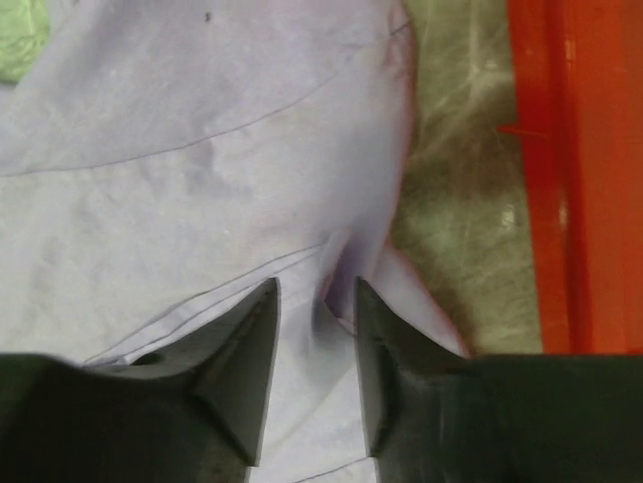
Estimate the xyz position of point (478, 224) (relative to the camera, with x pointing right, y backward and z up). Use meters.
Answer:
(0.075, -0.198, 0.007)

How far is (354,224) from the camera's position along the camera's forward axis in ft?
0.62

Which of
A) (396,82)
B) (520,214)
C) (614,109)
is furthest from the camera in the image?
(520,214)

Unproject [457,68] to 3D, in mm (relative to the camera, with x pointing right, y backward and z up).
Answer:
(57, -175, 76)

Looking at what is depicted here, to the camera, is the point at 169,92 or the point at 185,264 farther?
the point at 185,264

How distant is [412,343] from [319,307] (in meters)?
0.12

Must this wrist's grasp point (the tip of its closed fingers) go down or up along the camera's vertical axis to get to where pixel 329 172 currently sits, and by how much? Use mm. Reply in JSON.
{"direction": "up", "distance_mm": 50}

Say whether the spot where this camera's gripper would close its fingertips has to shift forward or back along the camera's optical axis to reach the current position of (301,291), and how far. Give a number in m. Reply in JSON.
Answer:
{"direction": "forward", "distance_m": 0.056}

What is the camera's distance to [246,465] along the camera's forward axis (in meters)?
0.10

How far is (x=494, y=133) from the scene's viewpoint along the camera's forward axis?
0.18m

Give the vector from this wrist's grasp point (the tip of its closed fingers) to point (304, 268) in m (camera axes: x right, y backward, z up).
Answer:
(-0.007, -0.053, 0.004)

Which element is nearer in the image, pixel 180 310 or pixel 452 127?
pixel 452 127

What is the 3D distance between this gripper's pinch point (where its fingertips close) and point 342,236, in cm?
4.8

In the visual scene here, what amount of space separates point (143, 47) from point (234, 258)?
0.340 ft

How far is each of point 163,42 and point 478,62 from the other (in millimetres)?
138

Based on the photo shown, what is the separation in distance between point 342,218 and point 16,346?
19.9 cm

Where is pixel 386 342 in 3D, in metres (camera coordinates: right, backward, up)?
(0.012, -0.087, -0.023)

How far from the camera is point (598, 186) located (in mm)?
112

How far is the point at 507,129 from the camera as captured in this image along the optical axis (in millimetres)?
183

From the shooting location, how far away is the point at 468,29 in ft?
0.56

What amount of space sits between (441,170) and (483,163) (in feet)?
0.07

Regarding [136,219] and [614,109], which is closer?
[614,109]

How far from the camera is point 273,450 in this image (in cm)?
24.0

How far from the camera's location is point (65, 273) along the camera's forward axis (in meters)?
0.21

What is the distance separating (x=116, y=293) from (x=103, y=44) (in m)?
0.12

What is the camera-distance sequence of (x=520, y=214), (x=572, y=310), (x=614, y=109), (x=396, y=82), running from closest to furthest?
(x=614, y=109) < (x=572, y=310) < (x=396, y=82) < (x=520, y=214)

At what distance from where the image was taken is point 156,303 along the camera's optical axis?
21.2 centimetres
